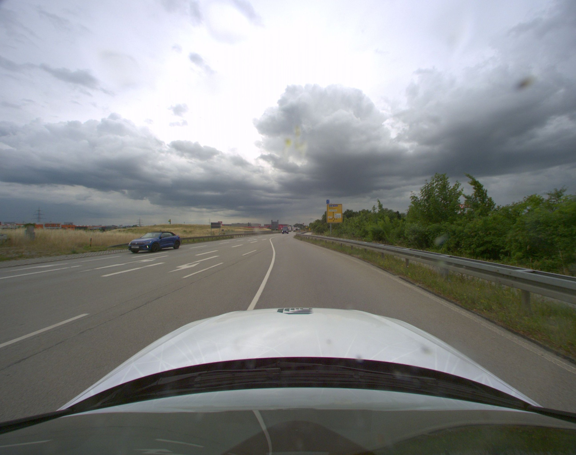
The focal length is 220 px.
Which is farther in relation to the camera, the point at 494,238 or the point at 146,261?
the point at 146,261

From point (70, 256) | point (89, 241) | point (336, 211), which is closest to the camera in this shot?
point (70, 256)

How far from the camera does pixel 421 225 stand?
14715 millimetres

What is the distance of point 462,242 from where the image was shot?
10.1 meters

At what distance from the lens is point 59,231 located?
24.6 meters

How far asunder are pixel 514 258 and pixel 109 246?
28.1m

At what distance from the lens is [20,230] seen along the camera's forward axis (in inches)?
876

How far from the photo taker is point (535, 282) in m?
3.39

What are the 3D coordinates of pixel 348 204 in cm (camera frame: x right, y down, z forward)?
(836, -323, 3188)

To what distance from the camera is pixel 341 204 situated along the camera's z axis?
105ft

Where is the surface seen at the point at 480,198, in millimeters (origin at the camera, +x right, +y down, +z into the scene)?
(9800, -1447, 11199)

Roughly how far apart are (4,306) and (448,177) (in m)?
18.4

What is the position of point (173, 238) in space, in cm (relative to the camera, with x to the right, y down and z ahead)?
(-1003, 98, 1819)

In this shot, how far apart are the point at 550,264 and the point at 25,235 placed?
35997 mm

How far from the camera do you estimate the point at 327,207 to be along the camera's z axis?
32.4m

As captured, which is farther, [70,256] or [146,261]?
[70,256]

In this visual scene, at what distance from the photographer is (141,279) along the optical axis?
6.91m

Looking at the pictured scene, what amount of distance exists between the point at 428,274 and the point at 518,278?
298cm

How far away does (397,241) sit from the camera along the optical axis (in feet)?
52.8

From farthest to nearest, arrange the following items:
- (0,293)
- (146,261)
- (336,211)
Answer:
(336,211), (146,261), (0,293)

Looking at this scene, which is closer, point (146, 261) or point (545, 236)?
point (545, 236)

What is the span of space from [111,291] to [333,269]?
6.60m

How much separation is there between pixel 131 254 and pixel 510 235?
2064 cm
